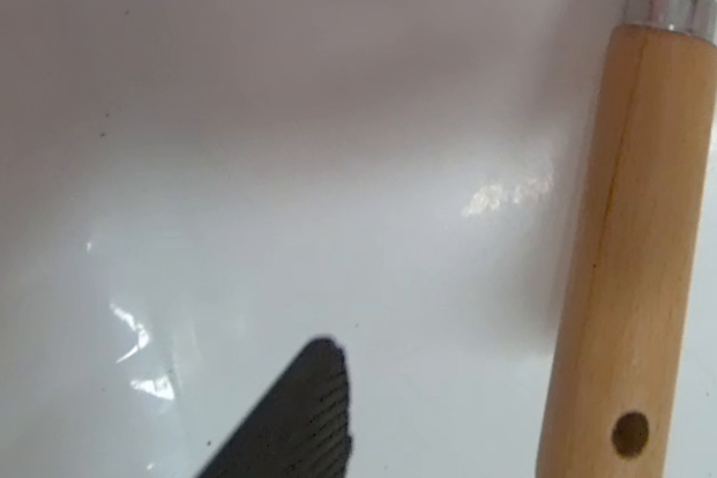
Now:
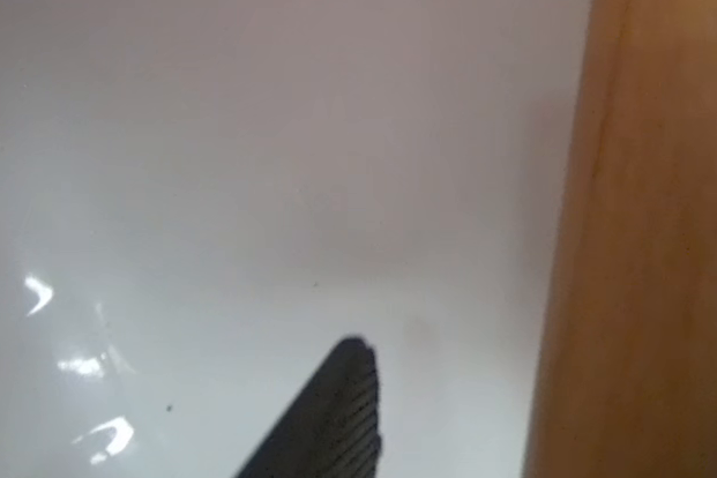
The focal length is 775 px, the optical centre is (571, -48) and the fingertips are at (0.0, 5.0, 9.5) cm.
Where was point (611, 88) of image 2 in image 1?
[616, 161]
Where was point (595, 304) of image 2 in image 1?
[604, 288]
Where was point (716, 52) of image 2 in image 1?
[674, 145]
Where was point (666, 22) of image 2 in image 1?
[648, 126]
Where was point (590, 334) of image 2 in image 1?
[601, 305]
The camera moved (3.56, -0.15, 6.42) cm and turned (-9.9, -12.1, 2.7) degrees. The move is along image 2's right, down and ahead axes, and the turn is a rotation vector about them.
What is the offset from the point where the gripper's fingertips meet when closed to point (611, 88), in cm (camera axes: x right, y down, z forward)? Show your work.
Match in image 1: (616, 161)
Lens distortion: small
With the camera's turn undone = (616, 161) rotated by (9.9, 12.1, -2.7) degrees = (788, 21)
Shift in x = 788 - 611 = 177 px
Pixels from centre = 788 - 571 = 217 px
Depth = (focal length × move right - pixels from centre × move ahead) / shift = (775 × 3.56 - 217 × 6.42) / 177 = (2759 - 1393.14) / 177 = 1365.86 / 177 = 7.7 cm
Right of the camera = (x - centre x) × depth / focal length = (611 - 571) × 7.7 / 775 = 0.4 cm
Down from the camera = (y - centre y) × depth / focal length = (88 - (-48)) × 7.7 / 775 = 1.4 cm
Offset = (right, down, depth) - fingertips = (0.4, 1.4, 7.7) - (0.0, 5.0, 9.5) = (0.4, -3.6, -1.8) cm
Is that point where the fingertips would close? no
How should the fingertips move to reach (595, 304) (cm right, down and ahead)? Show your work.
Match in image 1: (604, 288)
Lens distortion: small
With the camera's turn undone = (604, 288) rotated by (9.9, 12.1, -2.7) degrees = (778, 141)
Shift in x = 778 - 595 = 183 px
Pixels from centre = 778 - 571 = 207 px
Depth = (focal length × move right - pixels from centre × move ahead) / shift = (775 × 3.56 - 207 × 6.42) / 183 = (2759 - 1328.94) / 183 = 1430.06 / 183 = 7.8 cm
Right of the camera ≈ 0.2 cm
Down from the camera ≈ 3.3 cm
Offset = (right, down, depth) - fingertips = (0.2, 3.3, 7.8) - (0.0, 5.0, 9.5) = (0.2, -1.7, -1.7) cm
Is that point where the fingertips would close? no
